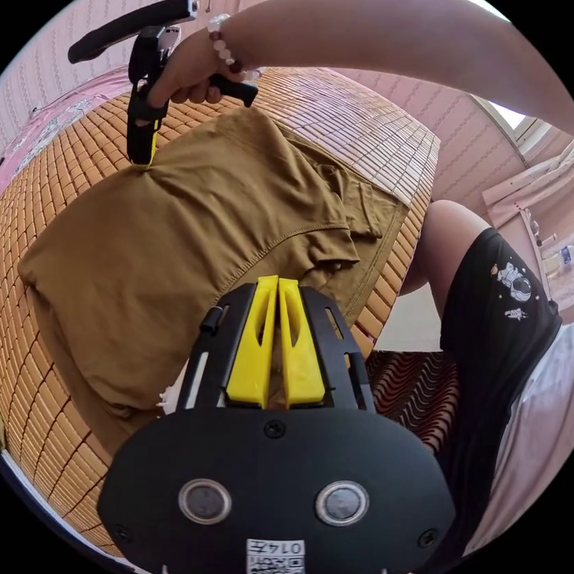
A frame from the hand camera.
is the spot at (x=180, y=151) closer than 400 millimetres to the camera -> yes
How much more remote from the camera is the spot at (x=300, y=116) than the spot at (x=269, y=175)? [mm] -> 74 millimetres
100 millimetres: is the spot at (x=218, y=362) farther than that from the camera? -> no
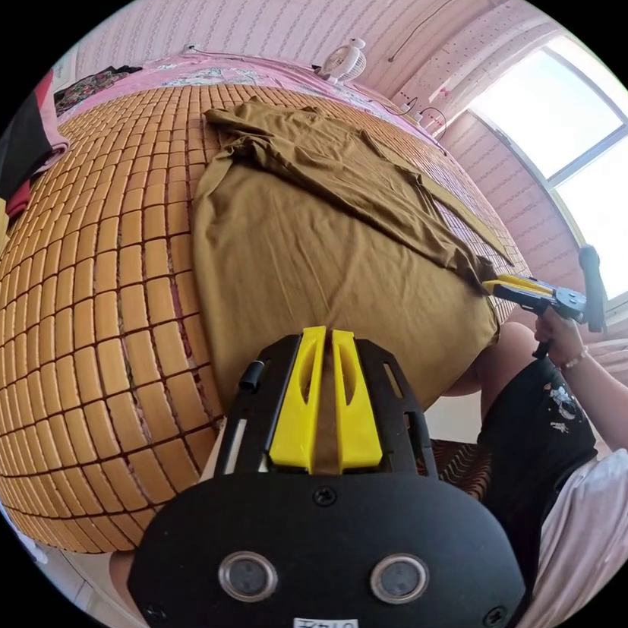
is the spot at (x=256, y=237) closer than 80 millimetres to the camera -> no
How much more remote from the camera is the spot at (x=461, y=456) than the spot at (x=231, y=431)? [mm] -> 194 millimetres
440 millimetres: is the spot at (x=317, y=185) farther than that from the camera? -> no
